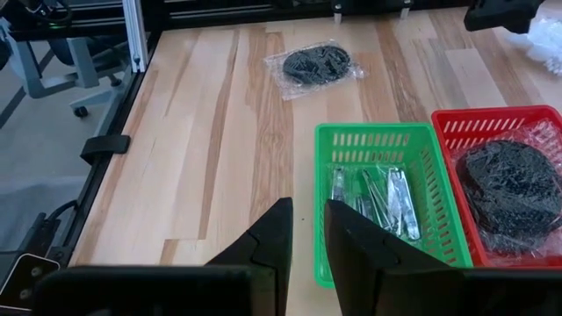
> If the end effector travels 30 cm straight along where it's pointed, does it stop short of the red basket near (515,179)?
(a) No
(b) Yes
a
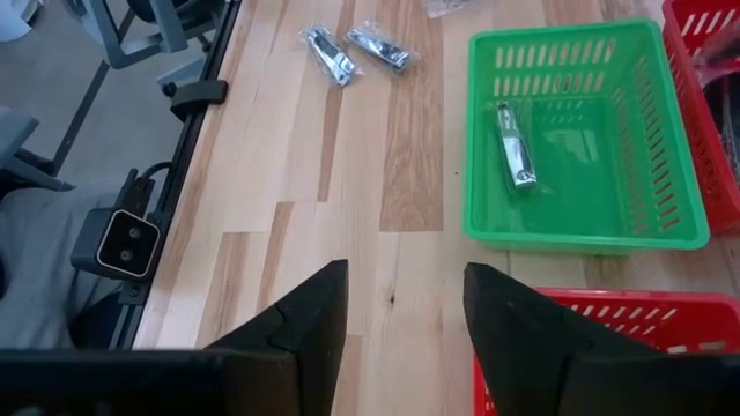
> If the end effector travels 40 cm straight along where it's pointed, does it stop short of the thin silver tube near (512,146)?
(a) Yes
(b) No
b
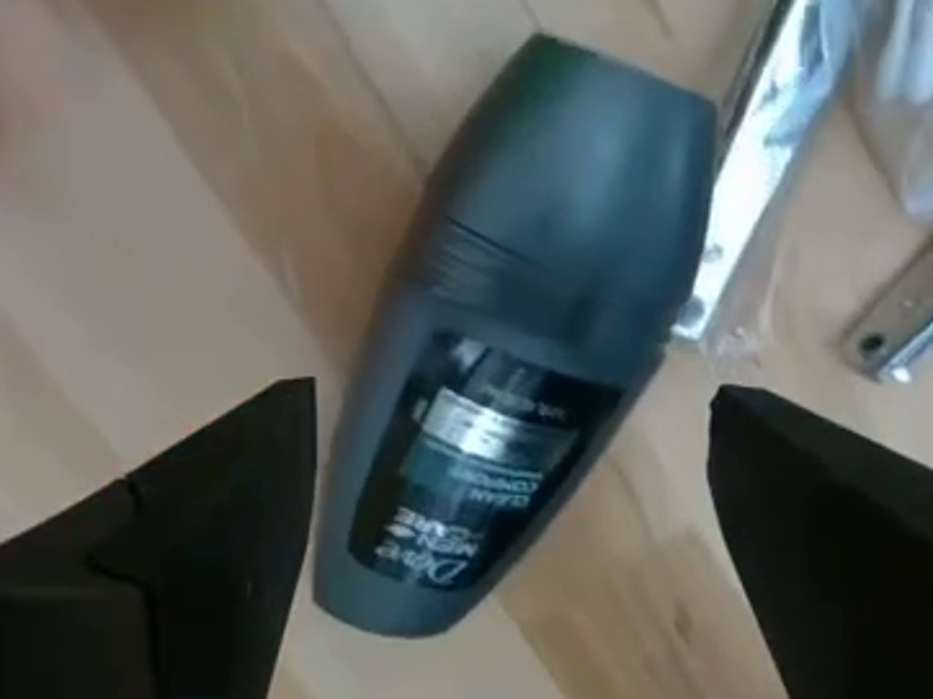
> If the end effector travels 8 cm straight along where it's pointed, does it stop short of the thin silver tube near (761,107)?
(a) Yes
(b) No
b
